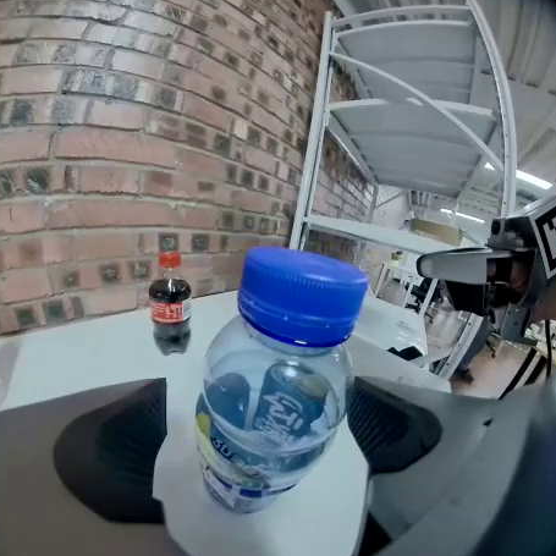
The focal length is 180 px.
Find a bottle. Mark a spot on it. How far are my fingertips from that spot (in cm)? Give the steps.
Where the fingertips would meet: pixel (273, 370), depth ≈ 11.0 cm
Bottle: pixel (170, 291), depth ≈ 23.3 cm
Ahead = object depth − fingertip depth = 23.3 − 11.0 = 12.3 cm
Right of the fingertips ≈ -12.8 cm
Down from the fingertips ≈ -4.5 cm
Straight-line distance = √(ahead² + right² + down²) = √(12.3² + (-12.8)² + (-4.5)²) = 18.3 cm
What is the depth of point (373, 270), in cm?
217.4
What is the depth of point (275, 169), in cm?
51.8
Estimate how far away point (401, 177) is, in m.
0.87
